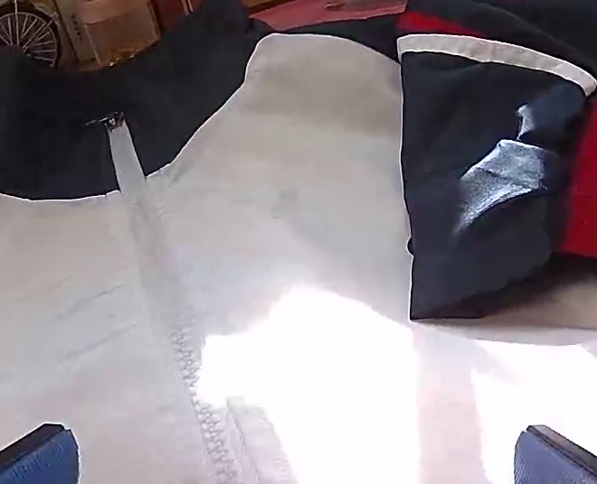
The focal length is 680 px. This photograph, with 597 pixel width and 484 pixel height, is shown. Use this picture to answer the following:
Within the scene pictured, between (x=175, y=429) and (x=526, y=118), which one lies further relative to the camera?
(x=526, y=118)

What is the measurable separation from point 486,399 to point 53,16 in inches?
15.72

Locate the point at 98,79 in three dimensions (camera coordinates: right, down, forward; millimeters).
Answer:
(-123, -100, 394)

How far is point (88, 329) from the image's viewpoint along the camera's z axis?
223 millimetres

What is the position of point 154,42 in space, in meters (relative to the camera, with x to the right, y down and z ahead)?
(-0.099, -0.138, 0.446)

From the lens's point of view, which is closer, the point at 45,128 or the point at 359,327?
the point at 359,327

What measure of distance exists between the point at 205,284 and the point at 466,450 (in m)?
0.11

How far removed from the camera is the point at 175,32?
0.39m

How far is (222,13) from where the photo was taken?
0.36 m

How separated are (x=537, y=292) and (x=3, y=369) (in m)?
0.18

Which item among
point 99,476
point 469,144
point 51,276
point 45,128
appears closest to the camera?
point 99,476

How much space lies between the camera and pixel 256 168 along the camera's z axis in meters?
0.28

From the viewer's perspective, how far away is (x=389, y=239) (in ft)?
0.77

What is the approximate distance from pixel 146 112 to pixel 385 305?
0.19m

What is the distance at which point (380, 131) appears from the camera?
282mm

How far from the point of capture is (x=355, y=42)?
0.987 feet

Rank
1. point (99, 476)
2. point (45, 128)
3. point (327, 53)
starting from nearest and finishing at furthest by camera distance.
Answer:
point (99, 476), point (327, 53), point (45, 128)

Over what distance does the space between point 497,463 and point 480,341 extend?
0.04 metres

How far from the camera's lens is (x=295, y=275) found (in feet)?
0.74

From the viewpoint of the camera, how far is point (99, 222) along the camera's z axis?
282 mm

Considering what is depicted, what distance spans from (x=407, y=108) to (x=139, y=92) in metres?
0.17

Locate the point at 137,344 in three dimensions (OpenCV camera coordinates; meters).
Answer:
(-0.052, 0.033, 0.211)

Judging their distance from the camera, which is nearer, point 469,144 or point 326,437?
point 326,437
